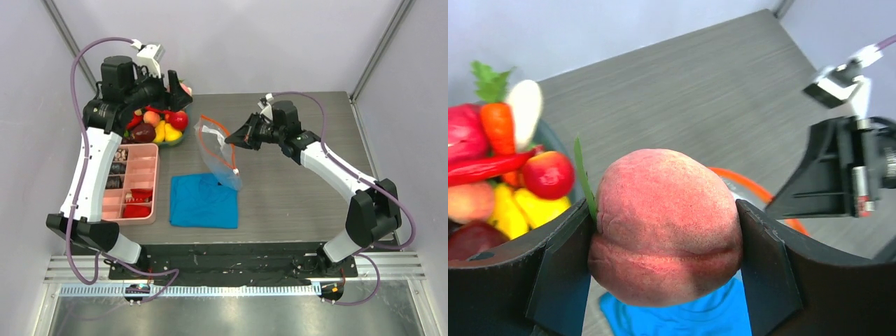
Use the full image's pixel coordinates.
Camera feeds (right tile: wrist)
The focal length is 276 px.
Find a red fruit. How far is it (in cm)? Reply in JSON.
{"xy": [548, 174], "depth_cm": 39.1}
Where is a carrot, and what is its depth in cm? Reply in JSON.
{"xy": [499, 126], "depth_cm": 38.6}
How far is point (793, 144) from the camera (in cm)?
67.6
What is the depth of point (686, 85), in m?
0.664
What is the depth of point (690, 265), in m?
0.106
